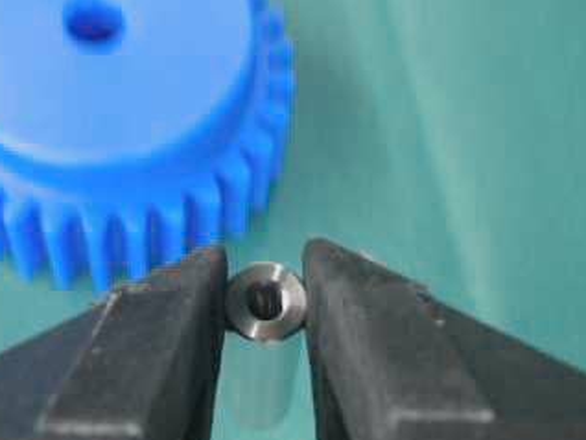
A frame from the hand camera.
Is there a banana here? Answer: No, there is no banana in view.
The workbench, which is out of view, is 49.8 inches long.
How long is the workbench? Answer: The workbench is 49.8 inches long.
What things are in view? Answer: Blue gear, metal cylinder, dark gripper fingers, green surface
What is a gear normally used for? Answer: Transmitting rotation between machine parts
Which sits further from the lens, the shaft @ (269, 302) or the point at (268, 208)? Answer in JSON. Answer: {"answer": "point at (268, 208)"}
